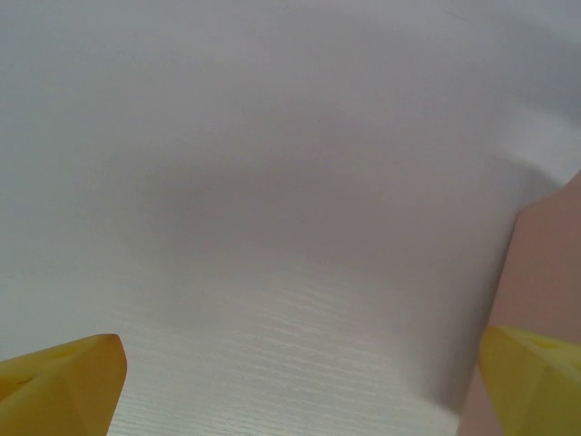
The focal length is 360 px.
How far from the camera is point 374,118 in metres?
0.22

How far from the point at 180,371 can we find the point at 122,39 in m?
0.18

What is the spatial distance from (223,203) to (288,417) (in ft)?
0.37

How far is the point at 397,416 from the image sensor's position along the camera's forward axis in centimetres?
19.1

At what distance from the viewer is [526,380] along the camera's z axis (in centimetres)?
7.5

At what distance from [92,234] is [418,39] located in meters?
0.23

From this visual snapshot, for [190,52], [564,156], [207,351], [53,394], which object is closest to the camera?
[53,394]

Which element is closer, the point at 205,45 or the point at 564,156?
the point at 205,45

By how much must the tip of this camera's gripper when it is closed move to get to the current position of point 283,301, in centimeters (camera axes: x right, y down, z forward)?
(-0.4, 0.9, 9.4)

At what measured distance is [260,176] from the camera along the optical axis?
0.641ft

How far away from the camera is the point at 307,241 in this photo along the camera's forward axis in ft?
0.64

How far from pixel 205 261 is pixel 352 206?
8.7 cm

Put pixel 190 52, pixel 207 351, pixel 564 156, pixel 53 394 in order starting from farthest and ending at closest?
pixel 564 156
pixel 190 52
pixel 207 351
pixel 53 394

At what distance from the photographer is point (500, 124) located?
24.0 centimetres

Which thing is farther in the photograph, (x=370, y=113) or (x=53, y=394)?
(x=370, y=113)

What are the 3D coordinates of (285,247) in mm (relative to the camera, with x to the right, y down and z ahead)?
(-1, 16, 192)

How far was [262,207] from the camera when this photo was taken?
19.3 centimetres

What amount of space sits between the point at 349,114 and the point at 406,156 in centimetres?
4.4

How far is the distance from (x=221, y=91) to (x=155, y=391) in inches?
6.20

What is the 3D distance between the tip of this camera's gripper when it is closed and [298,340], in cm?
9.8

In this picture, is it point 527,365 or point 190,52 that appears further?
point 190,52

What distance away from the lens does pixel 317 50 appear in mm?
217

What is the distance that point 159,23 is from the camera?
0.20 m

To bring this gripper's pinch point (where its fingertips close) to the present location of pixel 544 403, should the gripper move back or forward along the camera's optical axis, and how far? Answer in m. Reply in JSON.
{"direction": "back", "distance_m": 0.023}

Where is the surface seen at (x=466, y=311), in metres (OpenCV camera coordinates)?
(0.106, 0.055, 0.211)

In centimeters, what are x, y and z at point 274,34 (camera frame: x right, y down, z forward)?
(-0.8, -11.0, 21.2)

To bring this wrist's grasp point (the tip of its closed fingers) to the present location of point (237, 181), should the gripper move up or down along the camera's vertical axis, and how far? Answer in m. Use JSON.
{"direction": "up", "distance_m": 0.054}
